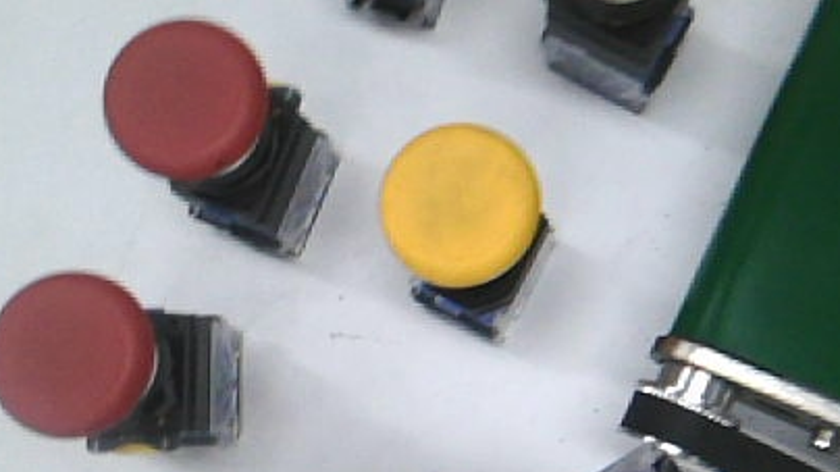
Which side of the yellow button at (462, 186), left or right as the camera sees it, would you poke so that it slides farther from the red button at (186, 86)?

Left.

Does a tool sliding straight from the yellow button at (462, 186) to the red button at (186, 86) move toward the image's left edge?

Yes.

